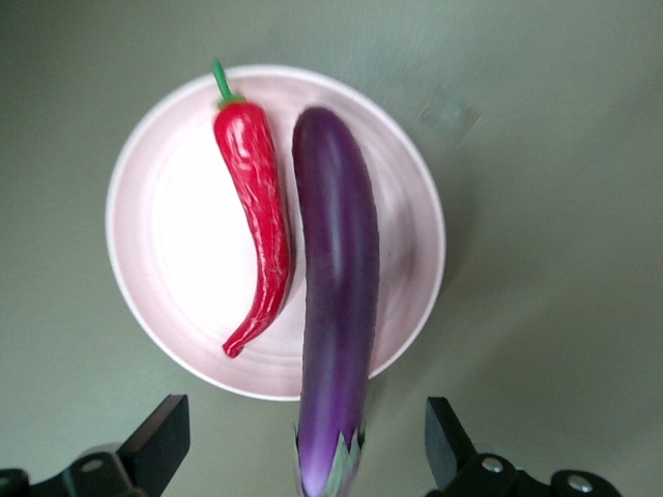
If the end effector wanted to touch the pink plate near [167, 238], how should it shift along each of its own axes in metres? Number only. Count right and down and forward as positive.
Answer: [-0.096, -0.063, 0.096]
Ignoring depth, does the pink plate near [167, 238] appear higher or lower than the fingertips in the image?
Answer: higher
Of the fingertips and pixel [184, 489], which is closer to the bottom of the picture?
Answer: pixel [184, 489]
